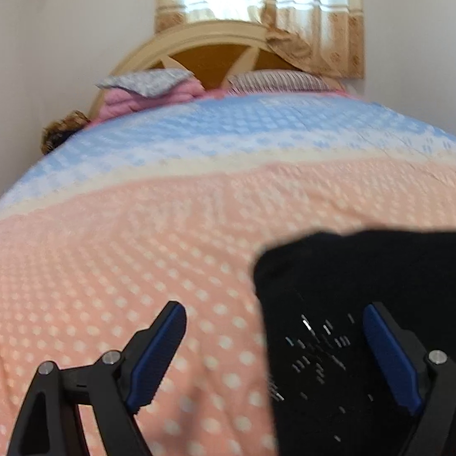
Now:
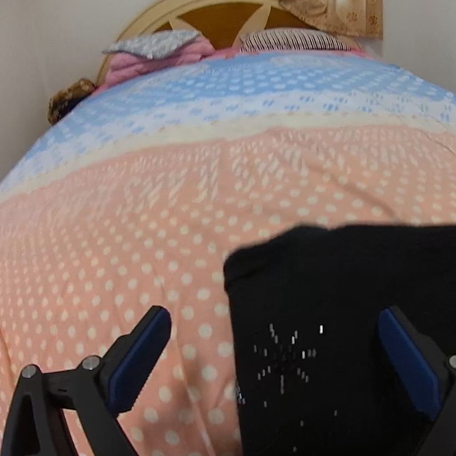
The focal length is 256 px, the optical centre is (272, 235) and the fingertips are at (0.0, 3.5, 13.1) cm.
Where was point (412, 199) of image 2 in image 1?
[405, 218]
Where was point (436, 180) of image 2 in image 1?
[424, 202]
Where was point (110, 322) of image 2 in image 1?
[123, 336]
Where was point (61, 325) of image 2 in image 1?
[67, 340]
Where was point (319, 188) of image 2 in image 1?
[321, 213]
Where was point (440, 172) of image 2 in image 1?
[427, 195]
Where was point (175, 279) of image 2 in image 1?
[190, 295]
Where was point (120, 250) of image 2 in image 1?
[129, 270]
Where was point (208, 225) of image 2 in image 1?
[219, 247]
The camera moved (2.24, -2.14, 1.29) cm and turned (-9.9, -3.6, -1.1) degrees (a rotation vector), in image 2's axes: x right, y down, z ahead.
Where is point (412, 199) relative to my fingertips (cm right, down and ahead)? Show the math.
Match in image 1: (405, 218)
Lens distortion: too large to triangulate
Estimated depth: about 21.8 cm
Right of the camera: about 13.5 cm
Down from the camera: about -3.5 cm
From the fingertips = (right, down, depth) - fingertips = (13.5, -3.5, 21.8) - (0.0, 3.5, 13.1) = (13.5, -7.0, 8.7) cm
Between the fingers? no
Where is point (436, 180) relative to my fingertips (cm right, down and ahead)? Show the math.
Match in image 1: (424, 202)
Lens distortion: too large to triangulate
Estimated depth: about 24.2 cm
Right of the camera: about 18.5 cm
Down from the camera: about -6.2 cm
From the fingertips = (right, down, depth) - fingertips = (18.5, -6.2, 24.2) - (0.0, 3.5, 13.1) = (18.5, -9.7, 11.1) cm
Between the fingers? no
